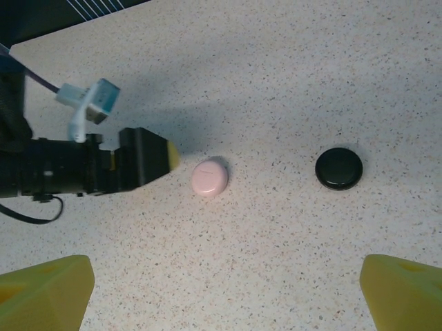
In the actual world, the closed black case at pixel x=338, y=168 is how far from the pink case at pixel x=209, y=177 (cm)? 15.3
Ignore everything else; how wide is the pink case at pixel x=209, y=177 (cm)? 4.8
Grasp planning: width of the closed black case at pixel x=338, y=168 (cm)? 4.8
